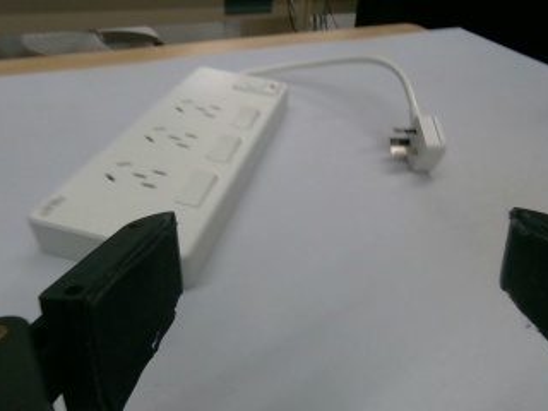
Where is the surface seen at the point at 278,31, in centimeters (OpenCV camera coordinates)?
(2.3, -81.4, 174.0)

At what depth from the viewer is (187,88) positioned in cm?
31.2

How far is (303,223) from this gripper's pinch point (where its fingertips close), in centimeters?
12.5

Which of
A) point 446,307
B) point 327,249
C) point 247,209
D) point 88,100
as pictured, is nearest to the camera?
point 446,307

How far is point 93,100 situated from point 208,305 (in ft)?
0.79

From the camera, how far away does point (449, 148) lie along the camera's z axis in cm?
32.2

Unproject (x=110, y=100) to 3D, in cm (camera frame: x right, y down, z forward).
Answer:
(-14.4, -9.3, 33.9)

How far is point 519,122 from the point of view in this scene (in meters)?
0.37

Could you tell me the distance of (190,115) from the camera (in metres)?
0.28

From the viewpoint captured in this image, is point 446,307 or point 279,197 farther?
point 279,197

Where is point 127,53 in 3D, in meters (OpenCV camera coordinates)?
(-0.178, -0.186, 0.468)

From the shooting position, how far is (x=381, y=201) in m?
0.26

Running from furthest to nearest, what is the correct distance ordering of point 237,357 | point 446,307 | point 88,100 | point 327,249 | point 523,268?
point 88,100 → point 327,249 → point 446,307 → point 237,357 → point 523,268

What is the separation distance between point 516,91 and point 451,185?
0.26 m

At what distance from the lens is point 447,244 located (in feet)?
0.76

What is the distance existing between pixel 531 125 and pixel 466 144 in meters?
0.10

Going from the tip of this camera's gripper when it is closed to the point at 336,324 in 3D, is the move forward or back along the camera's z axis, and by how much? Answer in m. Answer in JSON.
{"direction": "forward", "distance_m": 0.071}

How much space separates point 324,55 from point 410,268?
13.44 inches

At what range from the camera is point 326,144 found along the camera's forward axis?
309 mm

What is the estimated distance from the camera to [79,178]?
8.52 inches

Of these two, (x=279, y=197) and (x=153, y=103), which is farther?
(x=153, y=103)

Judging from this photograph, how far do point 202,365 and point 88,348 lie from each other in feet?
0.37

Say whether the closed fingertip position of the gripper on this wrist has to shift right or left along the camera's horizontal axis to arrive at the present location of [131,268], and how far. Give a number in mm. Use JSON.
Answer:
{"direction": "left", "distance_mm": 45}

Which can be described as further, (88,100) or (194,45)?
(194,45)

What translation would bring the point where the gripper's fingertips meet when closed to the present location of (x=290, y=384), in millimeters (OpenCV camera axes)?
(-11, 70, 48)

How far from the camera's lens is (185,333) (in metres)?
0.18

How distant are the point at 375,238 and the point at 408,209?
0.139 feet
